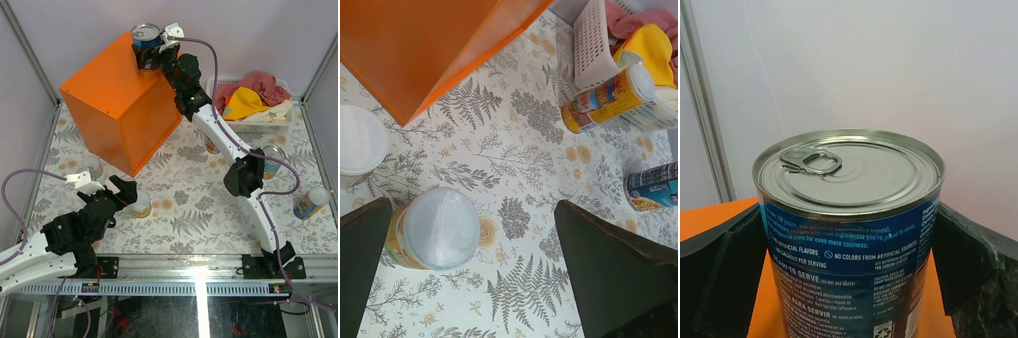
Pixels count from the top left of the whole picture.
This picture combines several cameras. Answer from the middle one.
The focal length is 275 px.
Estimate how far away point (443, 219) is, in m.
0.25
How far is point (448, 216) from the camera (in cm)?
25.2
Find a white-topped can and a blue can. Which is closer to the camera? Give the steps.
White-topped can: at (439, 228), depth ≈ 24.4 cm
Blue can: at (661, 184), depth ≈ 51.4 cm
Depths: 24.4 < 51.4
Answer: white-topped can
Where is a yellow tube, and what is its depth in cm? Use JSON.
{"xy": [610, 95], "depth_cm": 44.8}
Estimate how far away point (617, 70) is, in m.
0.48
